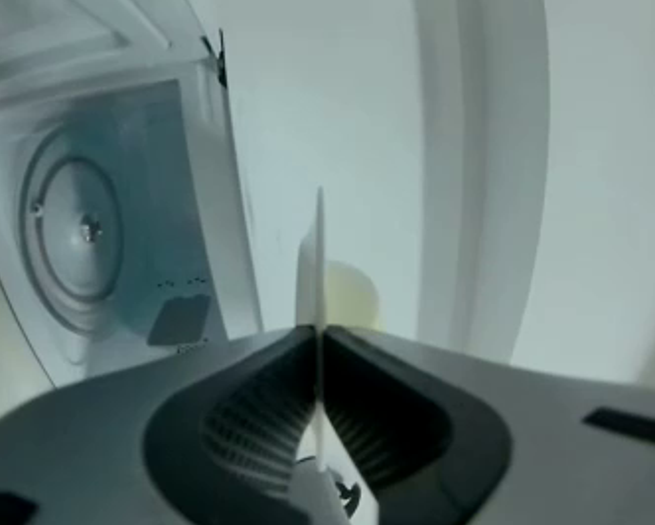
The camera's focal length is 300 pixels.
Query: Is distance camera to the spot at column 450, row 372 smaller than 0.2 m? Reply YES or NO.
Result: YES
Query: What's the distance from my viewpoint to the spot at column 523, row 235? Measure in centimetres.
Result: 50.1 cm
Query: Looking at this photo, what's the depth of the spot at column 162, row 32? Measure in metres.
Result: 0.099 m
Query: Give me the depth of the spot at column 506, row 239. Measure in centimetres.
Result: 55.1 cm
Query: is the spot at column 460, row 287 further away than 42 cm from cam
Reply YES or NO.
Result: YES
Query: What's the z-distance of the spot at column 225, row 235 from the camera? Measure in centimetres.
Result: 21.2 cm
